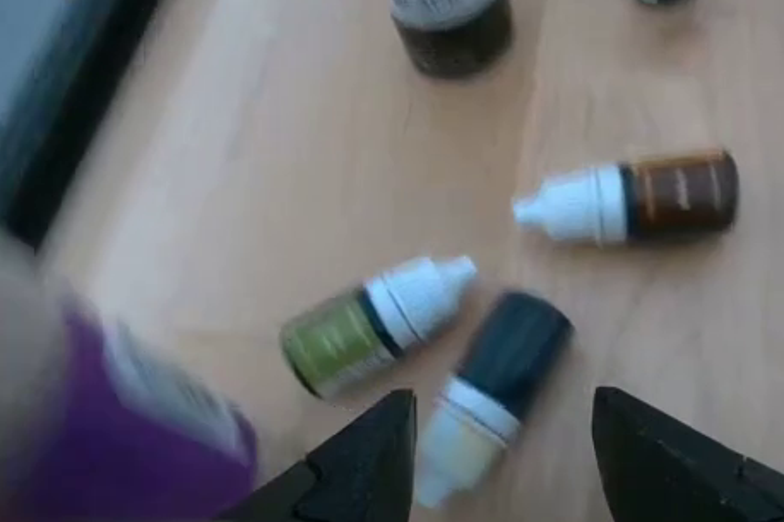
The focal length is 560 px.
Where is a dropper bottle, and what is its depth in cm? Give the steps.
Location: (663, 199)
Edge pixels: (516, 219), (738, 188)
Span in pixels = sqrt((738 - 516)**2 + (219 - 188)**2) = 224 px
Real span ~ 4.7 cm
Depth = focal length * real span / span in pixels = 560 * 4.7 / 224 = 11.8 cm
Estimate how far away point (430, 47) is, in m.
0.156
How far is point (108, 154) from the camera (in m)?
0.194
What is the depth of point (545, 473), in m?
0.118
